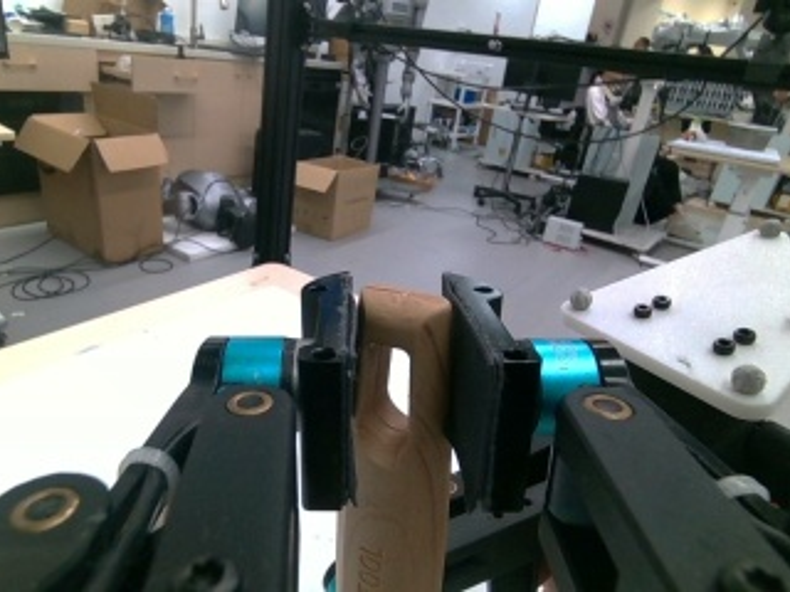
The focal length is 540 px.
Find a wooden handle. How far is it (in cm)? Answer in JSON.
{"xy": [393, 524], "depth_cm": 10.0}
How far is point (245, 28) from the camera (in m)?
3.373
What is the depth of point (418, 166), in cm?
401.1
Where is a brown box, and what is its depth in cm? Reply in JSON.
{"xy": [99, 154], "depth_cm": 194.0}
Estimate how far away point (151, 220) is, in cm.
226.6
